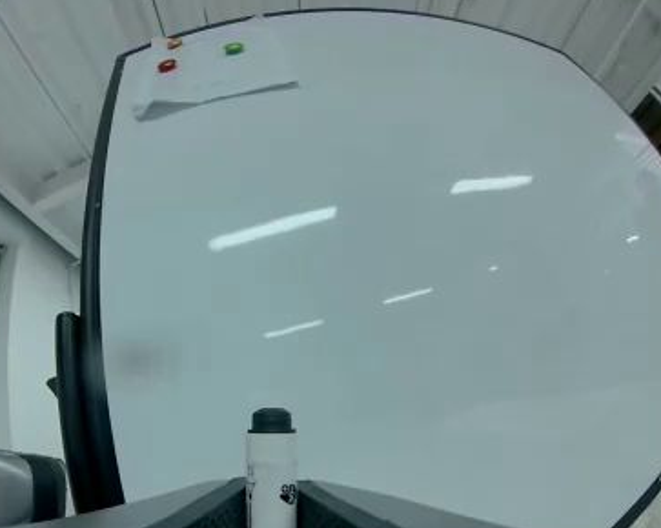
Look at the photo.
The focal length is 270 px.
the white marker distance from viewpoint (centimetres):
6.5
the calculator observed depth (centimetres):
Calculator not found
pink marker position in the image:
Not in the image
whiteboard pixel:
column 416, row 277
